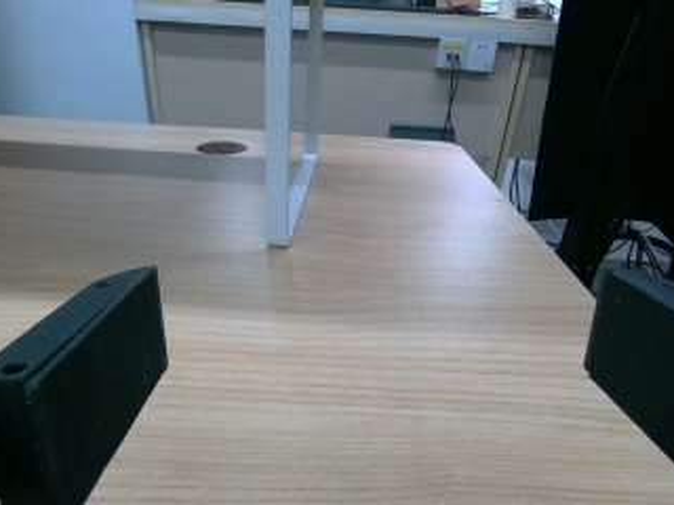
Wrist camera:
Operator: is the spot at (605, 95) closer than 200 cm to the camera
Answer yes or no.
Robot: yes
Operator: Quick one: depth of the rack leg? Measure in cm. Answer 'N/A' if you can't see it.
Robot: 27.6 cm
Operator: Give the depth of the spot at (441, 28) relative to the camera. Measure in cm.
Robot: 136.0 cm
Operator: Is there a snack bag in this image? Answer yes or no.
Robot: no
